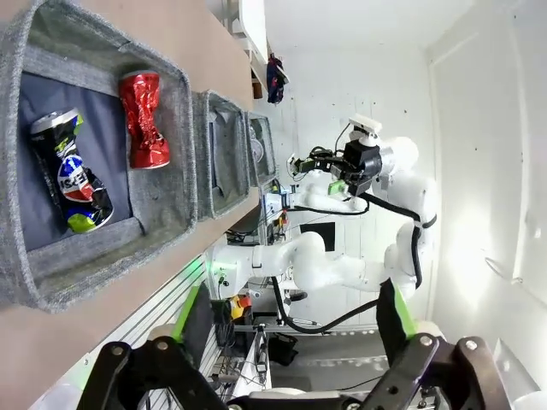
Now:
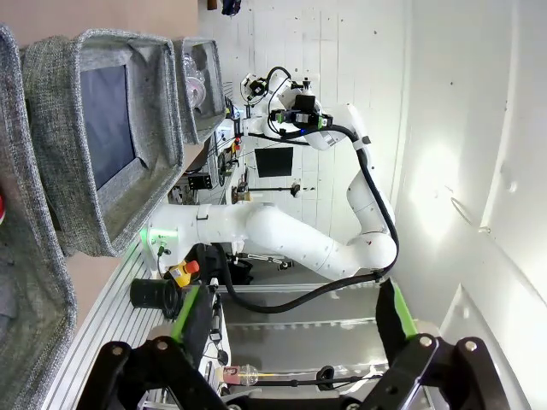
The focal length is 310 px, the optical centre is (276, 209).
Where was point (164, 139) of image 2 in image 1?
[236, 176]
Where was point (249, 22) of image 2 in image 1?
[292, 110]
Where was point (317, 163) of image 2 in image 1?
[359, 240]
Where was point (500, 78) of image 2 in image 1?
[514, 133]
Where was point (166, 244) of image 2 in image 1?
[225, 276]
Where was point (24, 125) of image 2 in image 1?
[191, 122]
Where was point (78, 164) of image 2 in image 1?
[202, 157]
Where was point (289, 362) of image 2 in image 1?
out of view
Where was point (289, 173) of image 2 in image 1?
[332, 249]
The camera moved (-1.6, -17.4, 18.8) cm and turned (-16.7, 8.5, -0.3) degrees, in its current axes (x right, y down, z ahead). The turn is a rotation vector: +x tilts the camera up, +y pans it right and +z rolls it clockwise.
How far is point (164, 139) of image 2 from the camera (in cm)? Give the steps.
Same point in image 1: (236, 176)
Lens distortion: too large to triangulate
Estimated depth ≈ 48.9 cm
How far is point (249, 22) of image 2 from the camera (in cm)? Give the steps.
Same point in image 1: (292, 110)
Lens distortion: too large to triangulate
Estimated depth ≈ 296.7 cm
